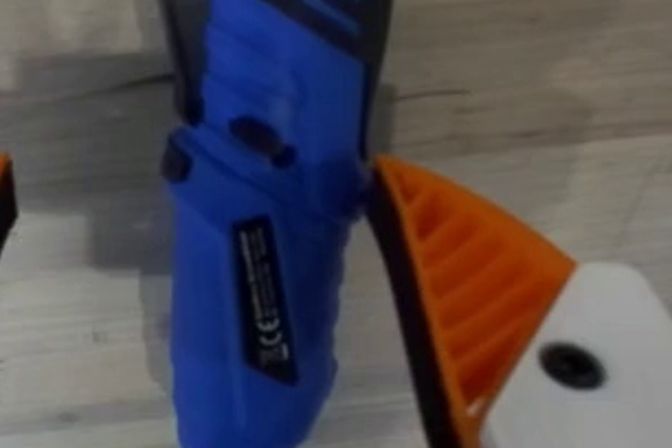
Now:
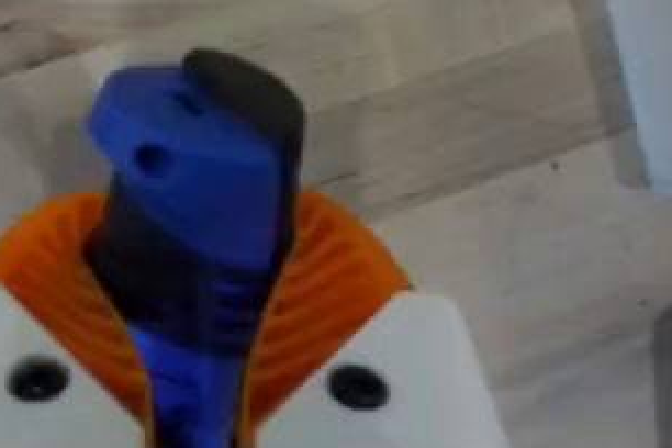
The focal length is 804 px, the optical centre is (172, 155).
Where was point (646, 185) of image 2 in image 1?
out of view
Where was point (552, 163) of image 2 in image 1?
out of view
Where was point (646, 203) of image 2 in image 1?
out of view
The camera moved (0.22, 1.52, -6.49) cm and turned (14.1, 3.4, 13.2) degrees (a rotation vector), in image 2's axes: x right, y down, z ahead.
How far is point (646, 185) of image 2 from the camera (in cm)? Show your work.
Match in image 1: out of view, so can't triangulate
Depth: about 32.4 cm
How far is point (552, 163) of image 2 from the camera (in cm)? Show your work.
Match in image 1: out of view, so can't triangulate
Depth: about 31.5 cm
